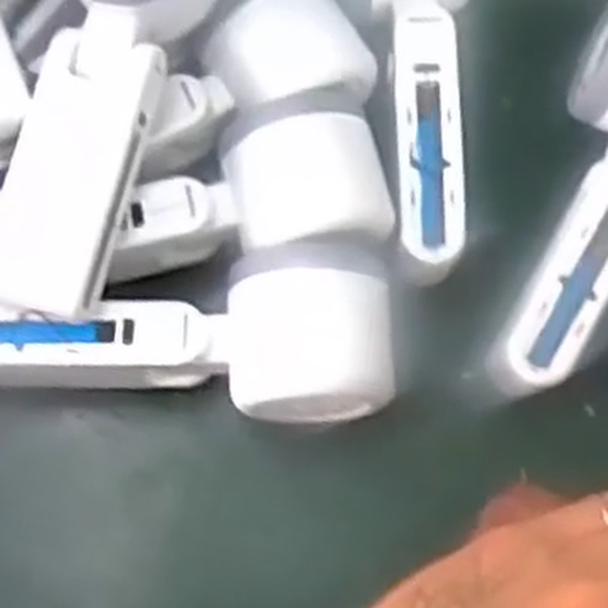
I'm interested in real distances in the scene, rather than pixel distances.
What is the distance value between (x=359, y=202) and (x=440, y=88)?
0.178 feet

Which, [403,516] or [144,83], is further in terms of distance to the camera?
[403,516]

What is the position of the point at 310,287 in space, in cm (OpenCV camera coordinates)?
(0.2, -0.6, 37.2)

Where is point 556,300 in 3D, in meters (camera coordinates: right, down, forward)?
(0.088, -0.001, 0.374)

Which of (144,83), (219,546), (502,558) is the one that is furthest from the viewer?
(219,546)

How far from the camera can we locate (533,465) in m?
0.41

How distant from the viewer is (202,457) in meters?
0.39

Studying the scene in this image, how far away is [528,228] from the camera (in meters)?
0.42

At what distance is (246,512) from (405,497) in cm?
6.2

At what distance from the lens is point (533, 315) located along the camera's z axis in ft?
1.22

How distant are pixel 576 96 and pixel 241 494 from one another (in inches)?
8.00

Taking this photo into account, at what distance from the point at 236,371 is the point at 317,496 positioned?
0.07m

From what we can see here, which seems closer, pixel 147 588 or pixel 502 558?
pixel 502 558

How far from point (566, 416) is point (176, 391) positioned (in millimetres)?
148

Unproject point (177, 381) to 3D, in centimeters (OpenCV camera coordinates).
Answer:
(-4.7, 2.9, 38.2)

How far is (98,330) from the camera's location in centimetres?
36.1

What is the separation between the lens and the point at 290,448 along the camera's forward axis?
40.0 centimetres

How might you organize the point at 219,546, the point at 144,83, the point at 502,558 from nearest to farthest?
the point at 502,558
the point at 144,83
the point at 219,546

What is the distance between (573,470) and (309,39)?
7.57 inches

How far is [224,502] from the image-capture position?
39.4 cm

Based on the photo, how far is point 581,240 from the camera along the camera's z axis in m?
0.38

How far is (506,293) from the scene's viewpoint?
407mm

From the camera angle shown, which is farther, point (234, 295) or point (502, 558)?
point (234, 295)
